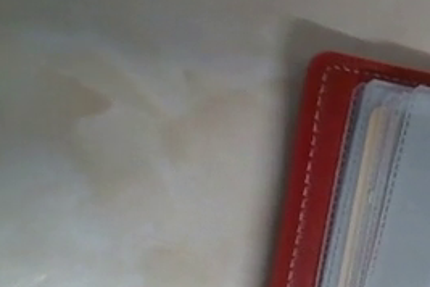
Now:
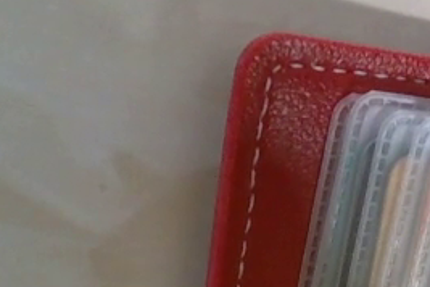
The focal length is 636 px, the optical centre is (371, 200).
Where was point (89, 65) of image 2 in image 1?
[180, 18]
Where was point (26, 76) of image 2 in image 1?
[147, 20]
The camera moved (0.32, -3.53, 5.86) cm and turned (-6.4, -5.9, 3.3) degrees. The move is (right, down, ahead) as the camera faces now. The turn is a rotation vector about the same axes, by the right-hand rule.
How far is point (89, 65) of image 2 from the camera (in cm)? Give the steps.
Match in image 1: (180, 18)
Lens distortion: small
With the camera's turn undone = (180, 18) rotated by (6.4, 5.9, -3.3) degrees = (232, -46)
Disparity in x = 232 − 89 = 143 px
Pixels from centre = 232 − 371 = -139 px
Depth = (focal length × move right − pixels from centre × move ahead) ÷ disparity = (636 × 0.32 − (-139) × 5.86) ÷ 143 = (203.52 − (-814.54)) ÷ 143 = 1018.06 ÷ 143 = 7.1 cm
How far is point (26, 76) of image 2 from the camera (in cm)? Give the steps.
Match in image 1: (147, 20)
Lens distortion: small
With the camera's turn undone = (147, 20) rotated by (6.4, 5.9, -3.3) degrees = (200, -41)
Disparity in x = 200 − 26 = 174 px
Pixels from centre = 200 − 371 = -171 px
Depth = (focal length × move right − pixels from centre × move ahead) ÷ disparity = (636 × 0.32 − (-171) × 5.86) ÷ 174 = (203.52 − (-1002.06)) ÷ 174 = 1205.58 ÷ 174 = 6.9 cm
